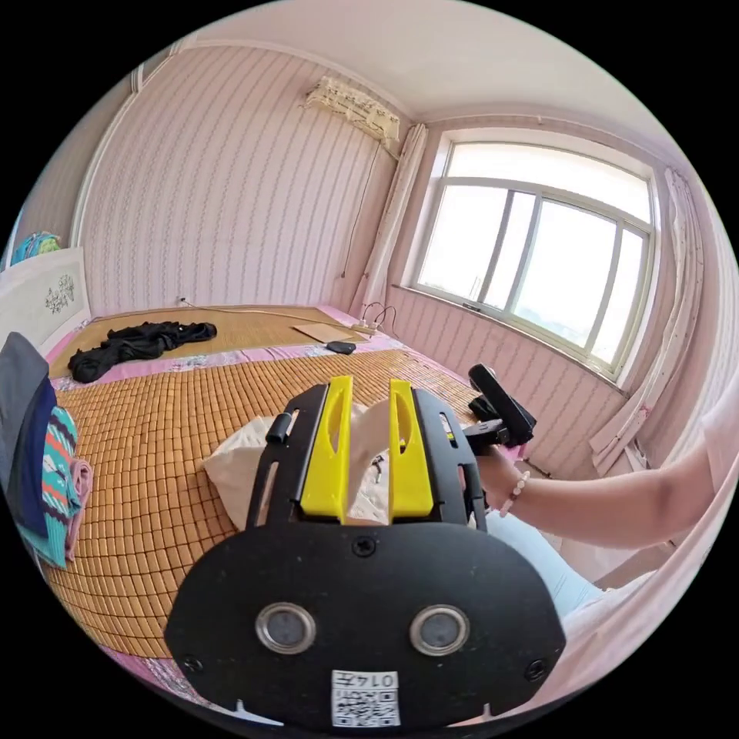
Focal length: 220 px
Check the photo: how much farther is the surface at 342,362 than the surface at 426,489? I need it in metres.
0.97 m
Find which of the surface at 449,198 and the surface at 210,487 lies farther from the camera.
the surface at 449,198
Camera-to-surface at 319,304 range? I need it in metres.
2.02 m
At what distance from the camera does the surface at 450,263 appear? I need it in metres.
1.84 m
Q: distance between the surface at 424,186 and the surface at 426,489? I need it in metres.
2.56 m
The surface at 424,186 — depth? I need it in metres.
1.64 m
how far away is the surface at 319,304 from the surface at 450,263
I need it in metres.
1.35 m
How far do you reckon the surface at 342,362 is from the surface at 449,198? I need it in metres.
2.07 m
